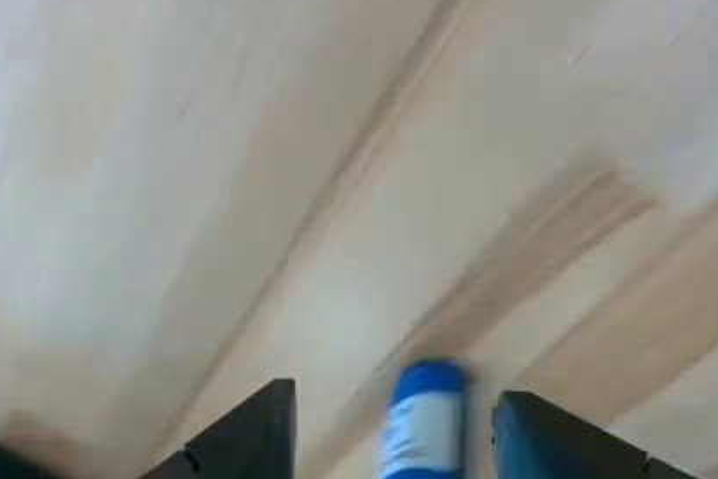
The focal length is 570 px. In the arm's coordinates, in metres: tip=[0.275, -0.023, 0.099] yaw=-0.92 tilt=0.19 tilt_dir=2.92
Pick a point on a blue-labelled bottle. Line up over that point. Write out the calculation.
Blue-labelled bottle: at (418, 471)
Spot straight below the gripper: (420, 236)
Error right in the image ≈ 0.005 m
Error up in the image ≈ -0.058 m
Image right, in the arm's axes = (cos(yaw), sin(yaw)) = (cos(-0.92), sin(-0.92)) = (0.606, -0.796)
Image up, in the arm's axes = (-sin(yaw), cos(yaw)) = (0.796, 0.606)
Move = error right · image right + error up · image up = 0.005 · (0.606, -0.796) + (-0.058) · (0.796, 0.606) = (-0.043, -0.039) m
Target = tip + move = (0.275, -0.023) + (-0.043, -0.039) = (0.232, -0.062) m
Distance to move = √((-0.043)² + (-0.039)²) = 0.058 m
Lined up to begin with (within 0.02 m)? 0.058 ≥ 0.02, so no
